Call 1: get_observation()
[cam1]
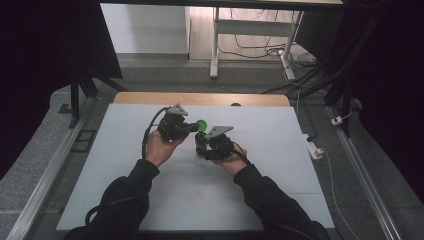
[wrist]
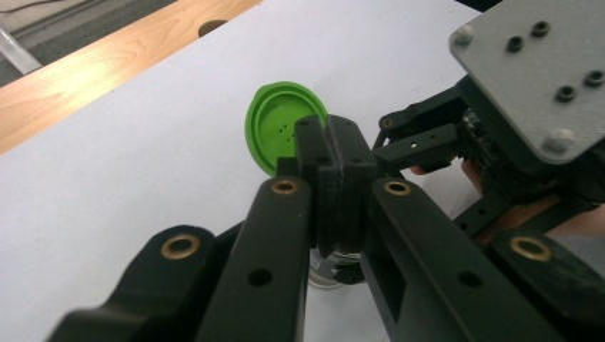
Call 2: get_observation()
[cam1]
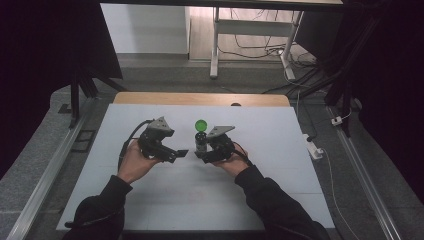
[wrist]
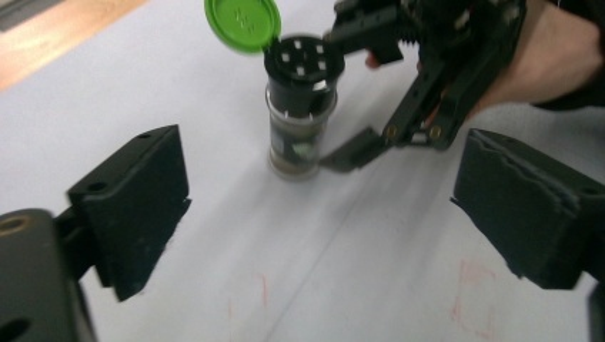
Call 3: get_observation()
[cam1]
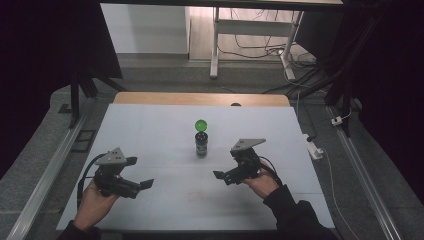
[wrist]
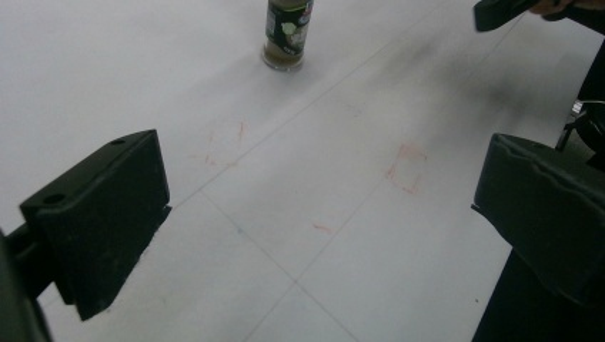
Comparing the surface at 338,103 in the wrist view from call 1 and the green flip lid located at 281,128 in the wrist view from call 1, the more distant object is the surface at 338,103 in the wrist view from call 1.
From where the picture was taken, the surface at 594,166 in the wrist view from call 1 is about 0.113 metres away.
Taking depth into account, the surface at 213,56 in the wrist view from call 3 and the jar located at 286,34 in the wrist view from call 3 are 0.076 metres apart.
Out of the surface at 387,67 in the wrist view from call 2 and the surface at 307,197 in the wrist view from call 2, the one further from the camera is the surface at 387,67 in the wrist view from call 2.
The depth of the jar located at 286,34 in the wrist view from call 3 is 0.264 metres.
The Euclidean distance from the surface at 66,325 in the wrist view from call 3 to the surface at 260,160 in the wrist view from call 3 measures 0.151 metres.
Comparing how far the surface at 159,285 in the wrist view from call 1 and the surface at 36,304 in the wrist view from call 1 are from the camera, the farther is the surface at 36,304 in the wrist view from call 1.
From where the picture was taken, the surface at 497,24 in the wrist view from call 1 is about 0.100 metres away.
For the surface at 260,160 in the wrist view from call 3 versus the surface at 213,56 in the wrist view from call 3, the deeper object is the surface at 213,56 in the wrist view from call 3.
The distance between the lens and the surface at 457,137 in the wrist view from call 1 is 0.148 metres.
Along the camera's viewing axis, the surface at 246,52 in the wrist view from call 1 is 0.315 metres out.
